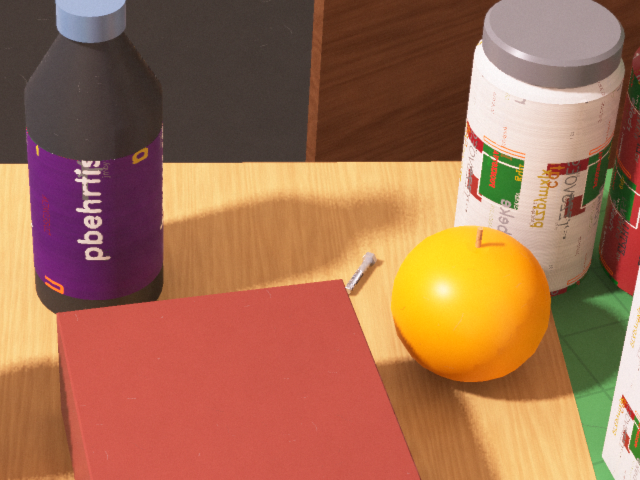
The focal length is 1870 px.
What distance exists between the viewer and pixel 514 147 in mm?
851

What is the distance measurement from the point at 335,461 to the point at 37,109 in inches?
8.31

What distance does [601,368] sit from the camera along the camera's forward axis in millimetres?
874

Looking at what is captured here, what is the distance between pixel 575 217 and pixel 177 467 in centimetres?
25.0

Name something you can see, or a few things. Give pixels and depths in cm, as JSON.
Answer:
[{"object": "bottle", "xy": [95, 164], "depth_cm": 82.3}]

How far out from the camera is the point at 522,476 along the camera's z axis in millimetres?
816

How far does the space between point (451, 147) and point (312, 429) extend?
109.0cm

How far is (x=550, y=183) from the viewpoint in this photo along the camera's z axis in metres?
0.859

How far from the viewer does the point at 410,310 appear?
0.832 meters

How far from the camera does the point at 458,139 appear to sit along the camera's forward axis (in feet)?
5.965

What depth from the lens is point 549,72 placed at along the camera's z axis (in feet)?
2.707

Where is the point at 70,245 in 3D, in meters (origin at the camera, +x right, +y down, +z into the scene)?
(-0.114, 0.002, 0.853)

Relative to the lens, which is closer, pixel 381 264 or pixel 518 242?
pixel 518 242

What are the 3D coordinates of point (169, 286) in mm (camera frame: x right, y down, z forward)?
(-73, 22, 905)

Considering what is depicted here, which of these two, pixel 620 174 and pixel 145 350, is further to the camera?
pixel 620 174

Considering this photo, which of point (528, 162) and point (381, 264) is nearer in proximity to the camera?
point (528, 162)

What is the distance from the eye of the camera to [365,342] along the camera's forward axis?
79.2 cm

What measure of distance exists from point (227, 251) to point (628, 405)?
0.232 metres
